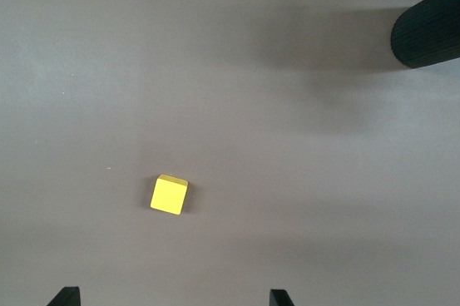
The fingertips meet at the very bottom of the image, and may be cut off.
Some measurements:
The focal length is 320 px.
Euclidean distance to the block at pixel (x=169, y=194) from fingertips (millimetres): 354
